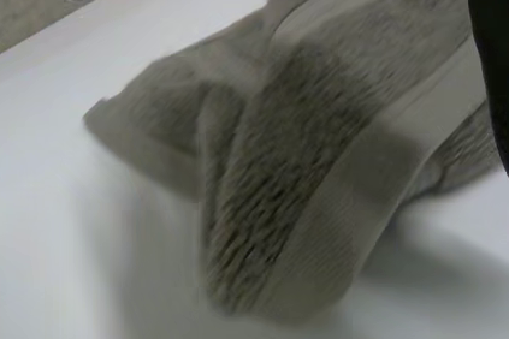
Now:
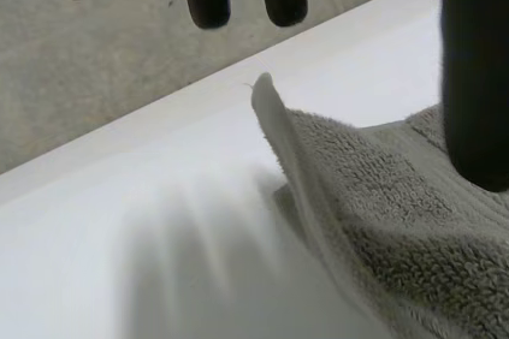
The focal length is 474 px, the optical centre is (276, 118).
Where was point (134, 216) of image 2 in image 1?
[19, 128]
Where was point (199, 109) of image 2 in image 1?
[73, 36]
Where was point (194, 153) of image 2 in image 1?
[70, 70]
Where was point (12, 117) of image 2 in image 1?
out of view
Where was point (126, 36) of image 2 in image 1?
out of view
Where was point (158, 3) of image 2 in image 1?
out of view
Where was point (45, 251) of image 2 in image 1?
out of view
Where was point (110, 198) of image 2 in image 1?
out of view
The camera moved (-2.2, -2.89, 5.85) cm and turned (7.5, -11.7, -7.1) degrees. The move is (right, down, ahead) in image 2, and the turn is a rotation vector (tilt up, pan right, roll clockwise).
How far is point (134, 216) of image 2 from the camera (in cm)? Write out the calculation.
Same point in image 1: (19, 128)
Lens distortion: small
Without the rotation = (19, 128) rotated by (-7.5, 11.7, 7.1) degrees = (129, 163)
Disparity in y = 163 − 216 = -53 px
Pixels from centre = 163 − 118 = 45 px
Depth = (focal length × move down − pixels from centre × move ahead) ÷ disparity = (474 × (-2.89) − 45 × 5.85) ÷ (-53) = (-1369.86 − 263.25) ÷ (-53) = -1633.11 ÷ (-53) = 30.8 cm
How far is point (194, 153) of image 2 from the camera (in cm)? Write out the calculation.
Same point in image 1: (70, 70)
Lens distortion: small
Without the rotation = (70, 70) rotated by (-7.5, 11.7, 7.1) degrees = (181, 116)
Disparity in y = 116 − 153 = -37 px
Pixels from centre = 116 − 118 = -2 px
Depth = (focal length × move down − pixels from centre × move ahead) ÷ disparity = (474 × (-2.89) − (-2) × 5.85) ÷ (-37) = (-1369.86 − (-11.7)) ÷ (-37) = -1358.16 ÷ (-37) = 36.7 cm
